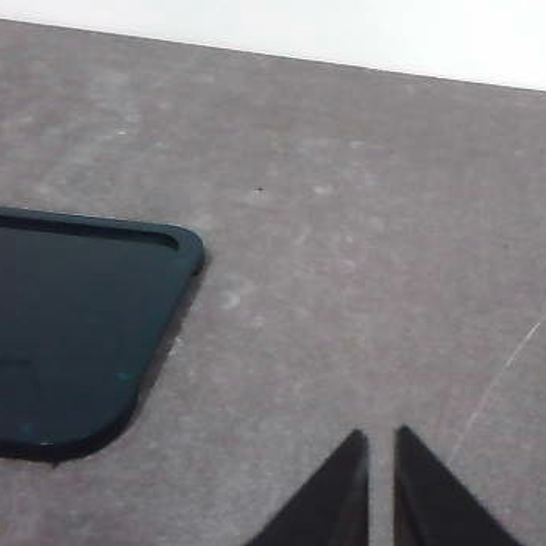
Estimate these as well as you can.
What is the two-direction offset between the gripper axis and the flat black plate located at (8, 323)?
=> The alignment correction needed for the flat black plate located at (8, 323) in the gripper's frame is 16.3 cm left and 5.7 cm down.
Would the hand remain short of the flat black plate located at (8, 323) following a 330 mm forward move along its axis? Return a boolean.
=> false
